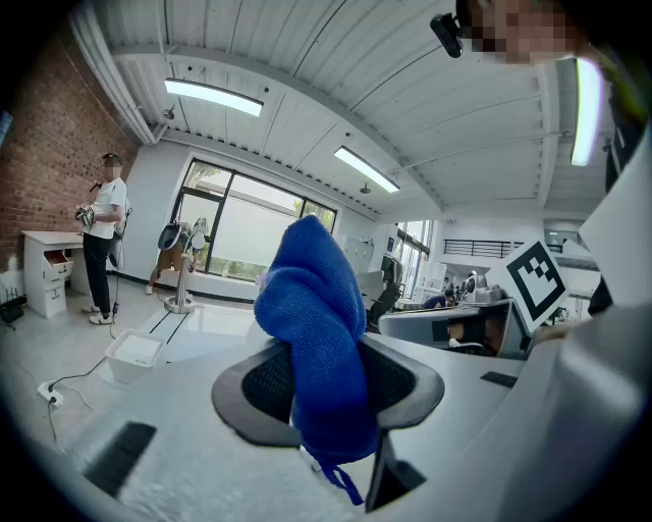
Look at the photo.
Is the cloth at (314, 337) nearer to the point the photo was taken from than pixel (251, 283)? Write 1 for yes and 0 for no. 1
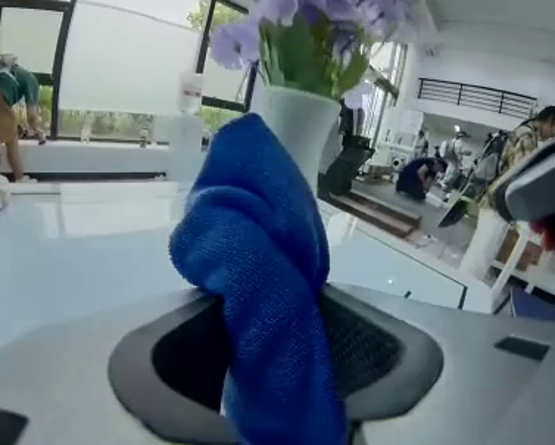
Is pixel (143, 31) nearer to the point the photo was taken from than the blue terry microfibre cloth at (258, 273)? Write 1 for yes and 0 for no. 0
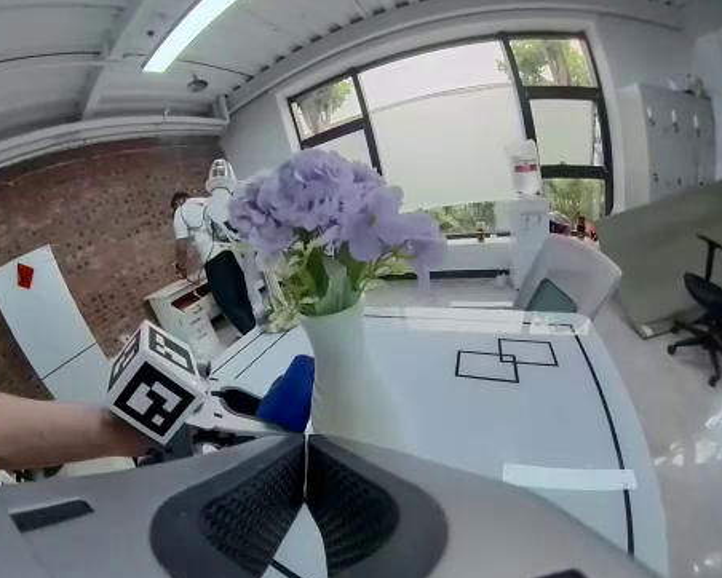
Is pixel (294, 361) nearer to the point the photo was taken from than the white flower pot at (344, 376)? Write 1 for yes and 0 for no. 0
